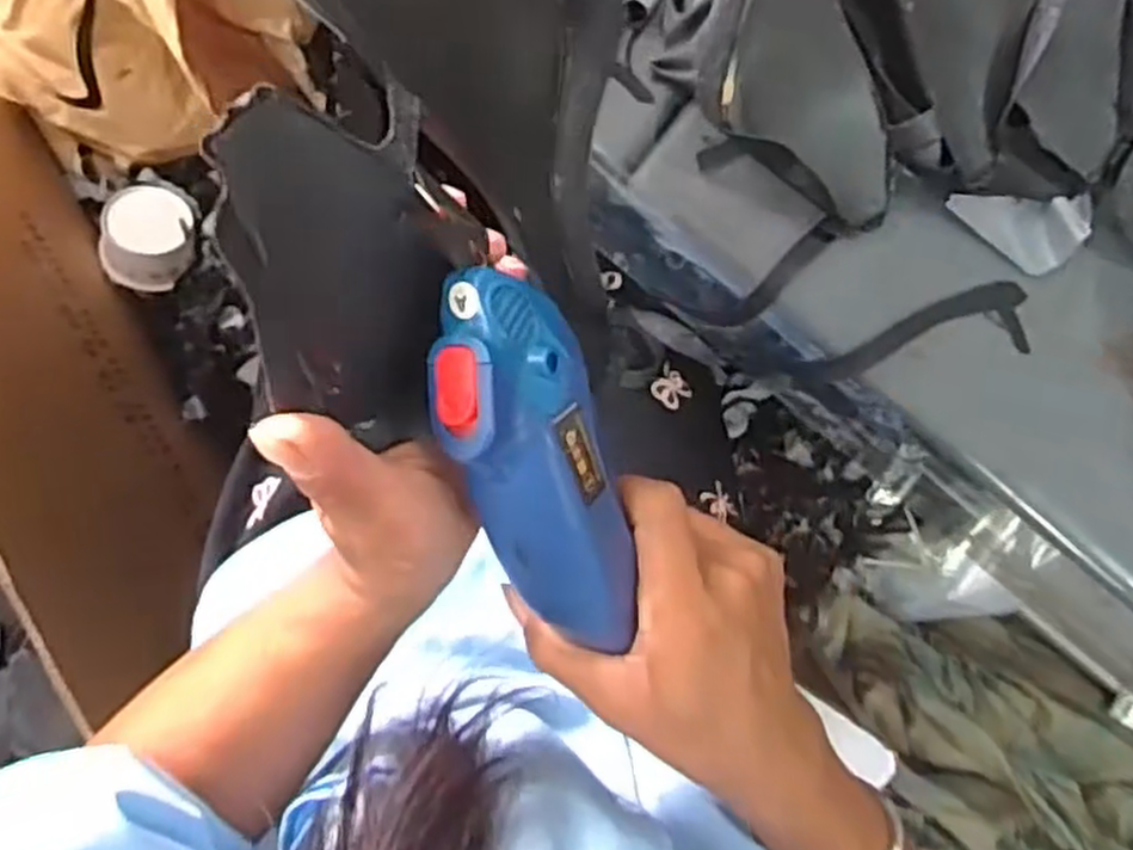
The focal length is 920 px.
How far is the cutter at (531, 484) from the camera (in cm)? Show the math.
Edges: (485, 266), (593, 650)
Actual size parallel to the image plane ≈ 12.0 cm
Apparent size = √((593 − 485)² + (650 − 266)²) = 399 px
Distance = focal length × actual size ÷ apparent size = 920 × 12.0 ÷ 399 = 27.7 cm
